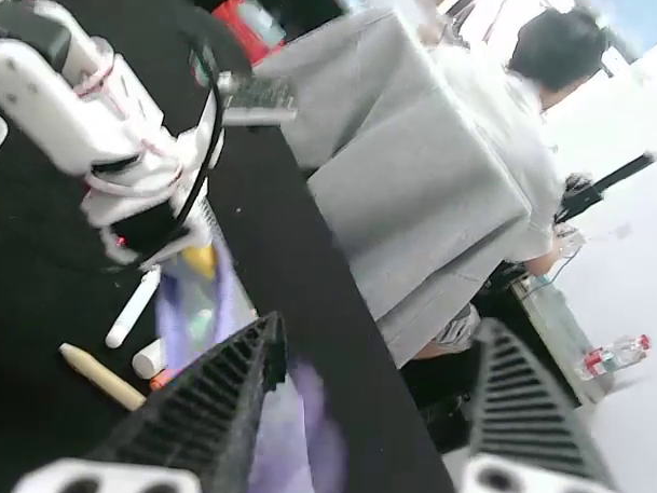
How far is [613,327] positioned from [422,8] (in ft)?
4.867

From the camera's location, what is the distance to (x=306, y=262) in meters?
0.607

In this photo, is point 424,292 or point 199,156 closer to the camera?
point 199,156

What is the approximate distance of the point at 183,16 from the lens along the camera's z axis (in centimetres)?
75.7

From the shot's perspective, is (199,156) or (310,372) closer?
(199,156)

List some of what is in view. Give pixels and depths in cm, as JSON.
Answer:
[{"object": "wooden pencil", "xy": [100, 375], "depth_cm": 32.1}, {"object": "white stick", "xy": [133, 306], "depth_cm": 37.2}]

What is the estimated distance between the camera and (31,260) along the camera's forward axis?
1.112 ft

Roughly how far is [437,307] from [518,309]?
770mm

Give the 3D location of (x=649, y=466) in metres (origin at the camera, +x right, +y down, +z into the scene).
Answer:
(1.003, 0.687, 1.532)

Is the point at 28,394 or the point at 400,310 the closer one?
the point at 28,394

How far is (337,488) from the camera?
433 millimetres

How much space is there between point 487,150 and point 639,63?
185.3 centimetres

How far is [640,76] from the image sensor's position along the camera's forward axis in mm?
2048

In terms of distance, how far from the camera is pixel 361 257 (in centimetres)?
78.6

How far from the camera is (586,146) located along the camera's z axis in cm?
214.8

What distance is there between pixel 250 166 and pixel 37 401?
0.406 m

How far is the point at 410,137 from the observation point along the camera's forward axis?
721mm

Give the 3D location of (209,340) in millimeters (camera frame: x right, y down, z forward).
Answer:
(-71, 56, 292)
